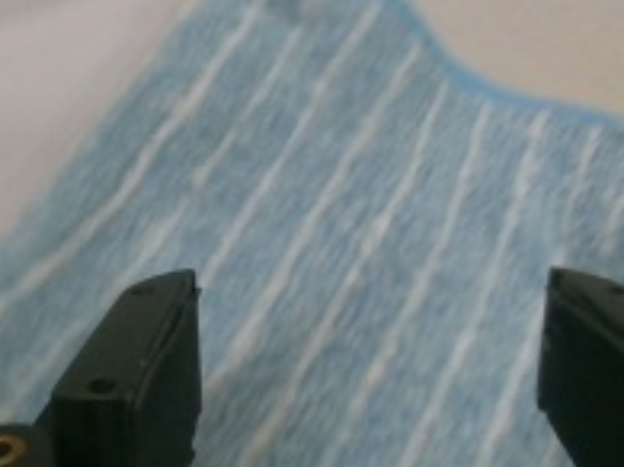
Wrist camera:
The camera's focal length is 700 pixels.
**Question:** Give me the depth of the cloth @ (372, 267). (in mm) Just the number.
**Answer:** 181

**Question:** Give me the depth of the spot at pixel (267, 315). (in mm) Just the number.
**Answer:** 167

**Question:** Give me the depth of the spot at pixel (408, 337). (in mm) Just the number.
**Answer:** 171

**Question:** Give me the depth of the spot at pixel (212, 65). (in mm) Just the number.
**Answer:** 209

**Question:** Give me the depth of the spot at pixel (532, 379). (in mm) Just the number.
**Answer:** 171

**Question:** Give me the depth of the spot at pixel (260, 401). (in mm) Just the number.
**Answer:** 155

